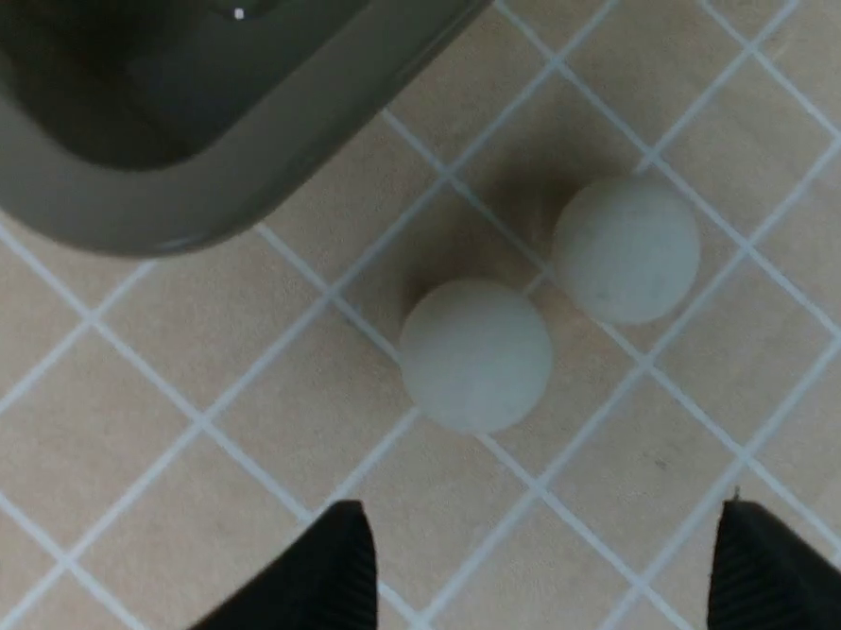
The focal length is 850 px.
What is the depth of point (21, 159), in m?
0.149
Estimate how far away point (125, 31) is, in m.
0.240
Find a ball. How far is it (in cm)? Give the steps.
Location: (476, 355)
Edge pixels: (476, 280), (476, 433)
Apparent span = 433 − 280 = 153 px
Real span ≈ 3.9 cm
Depth = focal length × real span ÷ apparent span = 850 × 3.9 ÷ 153 = 21.7 cm
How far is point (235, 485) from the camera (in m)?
0.231
